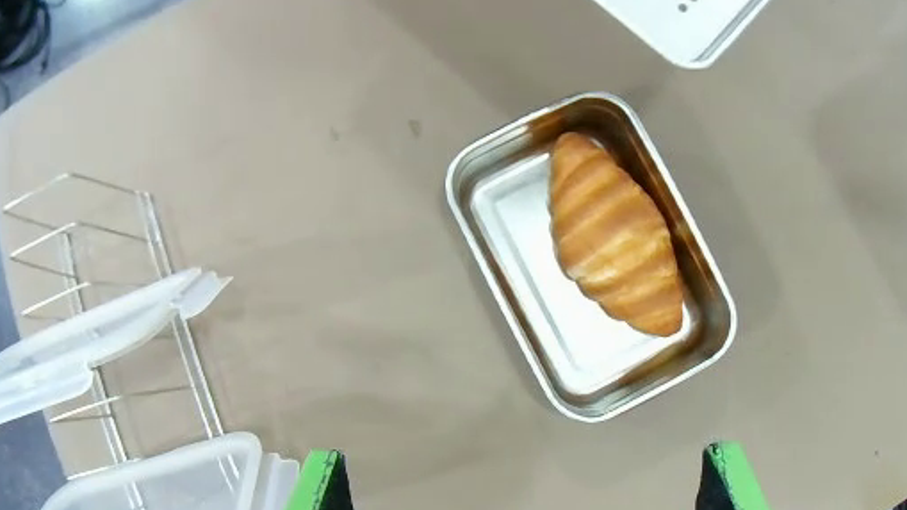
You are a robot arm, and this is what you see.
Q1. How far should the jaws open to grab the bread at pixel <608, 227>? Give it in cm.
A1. 7.0

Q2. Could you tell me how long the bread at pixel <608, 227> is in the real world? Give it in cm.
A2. 12.2

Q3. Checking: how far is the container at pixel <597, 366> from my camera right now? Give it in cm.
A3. 42.7

